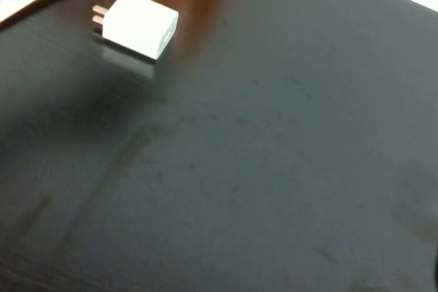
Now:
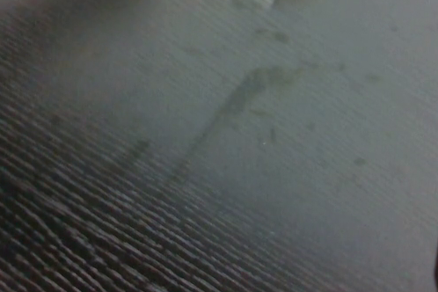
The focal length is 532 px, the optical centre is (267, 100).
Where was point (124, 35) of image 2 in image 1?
[23, 114]
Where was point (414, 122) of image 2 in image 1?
[279, 152]
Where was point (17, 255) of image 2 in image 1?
out of view
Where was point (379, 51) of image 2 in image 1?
[245, 100]
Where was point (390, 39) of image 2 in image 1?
[254, 90]
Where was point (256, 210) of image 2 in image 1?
[150, 239]
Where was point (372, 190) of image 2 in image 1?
[249, 209]
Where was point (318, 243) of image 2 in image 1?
[206, 257]
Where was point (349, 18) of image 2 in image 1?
[218, 77]
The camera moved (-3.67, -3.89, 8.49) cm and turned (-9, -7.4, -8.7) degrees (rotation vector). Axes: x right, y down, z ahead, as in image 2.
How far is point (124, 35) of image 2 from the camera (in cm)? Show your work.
Same point in image 1: (23, 114)
Lens distortion: small
With the camera's turn undone = (23, 114) rotated by (9, 7.4, 8.7) degrees = (106, 1)
Shift in y = 1 - 35 = -34 px
Pixels from centre = 1 - 100 = -99 px
Depth = (focal length × move down - pixels from centre × move ahead) / shift = (532 × (-3.89) - (-99) × 8.49) / (-34) = (-2069.48 - (-840.51)) / (-34) = -1228.97 / (-34) = 36.1 cm
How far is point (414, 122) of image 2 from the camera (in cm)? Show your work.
Same point in image 1: (279, 152)
Lens distortion: small
With the camera's turn undone = (279, 152) rotated by (9, 7.4, 8.7) degrees = (346, 75)
Shift in x = 346 - 414 = -68 px
Pixels from centre = 346 - 267 = 79 px
Depth = (focal length × move right - pixels from centre × move ahead) / shift = (532 × (-3.67) - 79 × 8.49) / (-68) = (-1952.44 - 670.71) / (-68) = -2623.15 / (-68) = 38.6 cm
